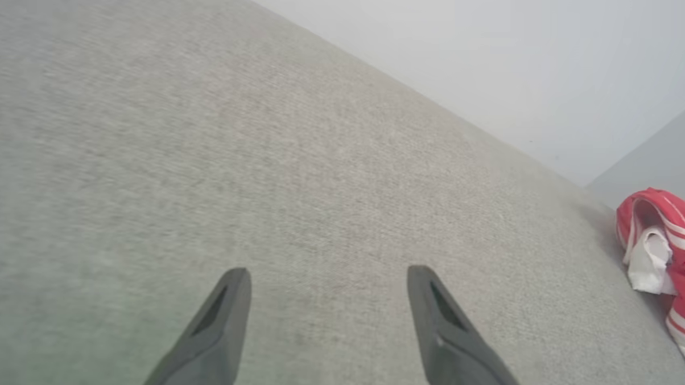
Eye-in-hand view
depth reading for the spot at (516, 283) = 24.6 centimeters
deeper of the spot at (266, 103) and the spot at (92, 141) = the spot at (266, 103)
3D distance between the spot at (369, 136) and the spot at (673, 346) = 28.8 centimeters
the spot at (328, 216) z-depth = 20.4 centimeters
